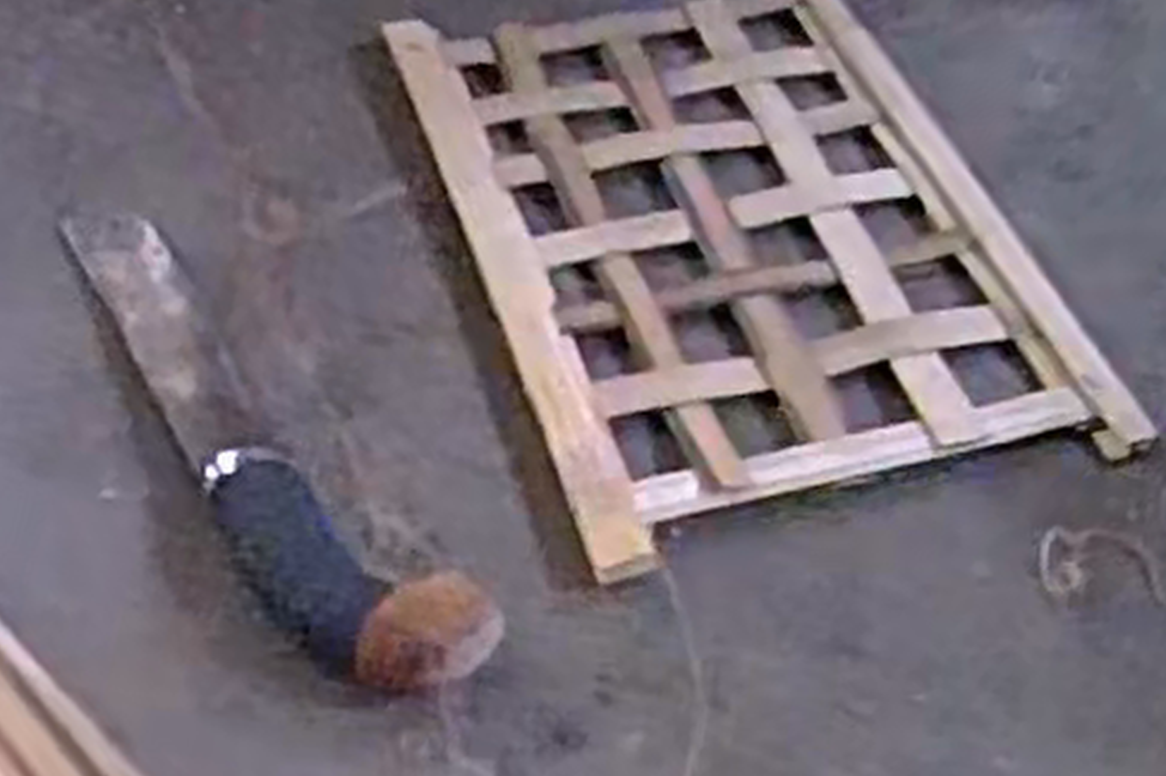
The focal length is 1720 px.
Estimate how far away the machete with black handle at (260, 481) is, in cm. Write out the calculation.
Edges: (60, 224), (472, 676)
Real span ≈ 24.5 cm
Apparent span = √((472 − 60)² + (676 − 224)²) = 612 px
Distance = focal length × real span / apparent span = 1720 × 24.5 / 612 = 68.9 cm
